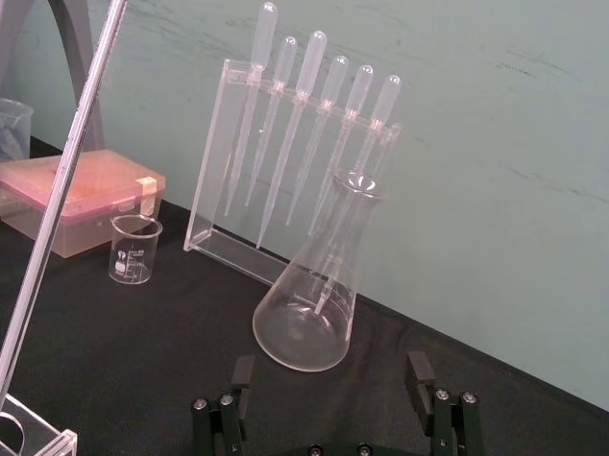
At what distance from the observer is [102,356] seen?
0.837ft

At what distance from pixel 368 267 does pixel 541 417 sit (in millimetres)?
373

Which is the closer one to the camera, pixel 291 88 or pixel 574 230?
pixel 291 88

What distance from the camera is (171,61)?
2.277 feet

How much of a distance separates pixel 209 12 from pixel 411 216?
0.484m

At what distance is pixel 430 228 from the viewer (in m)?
0.620

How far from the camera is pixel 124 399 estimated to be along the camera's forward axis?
0.766ft

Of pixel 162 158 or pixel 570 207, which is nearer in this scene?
pixel 570 207

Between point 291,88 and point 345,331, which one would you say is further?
point 291,88

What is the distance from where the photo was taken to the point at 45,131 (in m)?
0.844

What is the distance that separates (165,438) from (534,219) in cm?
56.6

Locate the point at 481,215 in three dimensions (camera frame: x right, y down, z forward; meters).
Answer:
(0.278, -0.020, 0.587)

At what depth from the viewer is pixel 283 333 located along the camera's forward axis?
301mm

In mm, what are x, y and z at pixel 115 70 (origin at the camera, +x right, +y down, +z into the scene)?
(-368, -307, 740)

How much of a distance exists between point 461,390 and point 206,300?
242 millimetres

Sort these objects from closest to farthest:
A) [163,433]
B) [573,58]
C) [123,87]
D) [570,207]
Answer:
[163,433]
[573,58]
[570,207]
[123,87]

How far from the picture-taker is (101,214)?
0.335 meters

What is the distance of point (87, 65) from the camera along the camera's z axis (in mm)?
366

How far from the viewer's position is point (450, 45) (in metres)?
0.537

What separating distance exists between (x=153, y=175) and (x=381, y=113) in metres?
0.237

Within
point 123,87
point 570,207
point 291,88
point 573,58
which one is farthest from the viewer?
point 123,87

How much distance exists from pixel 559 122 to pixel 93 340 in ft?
1.986

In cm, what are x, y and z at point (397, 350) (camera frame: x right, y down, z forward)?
(8.8, 11.7, 35.5)
